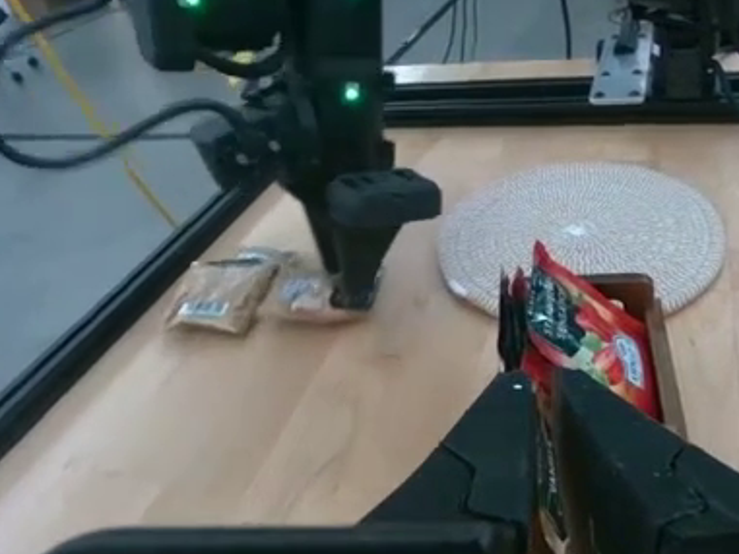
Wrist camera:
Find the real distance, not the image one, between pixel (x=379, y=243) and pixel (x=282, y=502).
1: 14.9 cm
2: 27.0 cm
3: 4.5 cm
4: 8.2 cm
1

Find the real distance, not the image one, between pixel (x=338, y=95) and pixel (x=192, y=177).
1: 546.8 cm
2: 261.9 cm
2

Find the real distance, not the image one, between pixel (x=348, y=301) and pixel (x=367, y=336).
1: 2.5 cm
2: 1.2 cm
1

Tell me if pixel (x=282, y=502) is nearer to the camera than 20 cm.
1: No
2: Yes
1

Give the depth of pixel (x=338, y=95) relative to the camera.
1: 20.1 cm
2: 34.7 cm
2

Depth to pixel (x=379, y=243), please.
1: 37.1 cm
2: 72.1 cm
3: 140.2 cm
1

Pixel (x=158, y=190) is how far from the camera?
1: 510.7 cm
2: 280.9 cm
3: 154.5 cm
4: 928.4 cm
2

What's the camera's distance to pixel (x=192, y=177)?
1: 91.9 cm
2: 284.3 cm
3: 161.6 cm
2

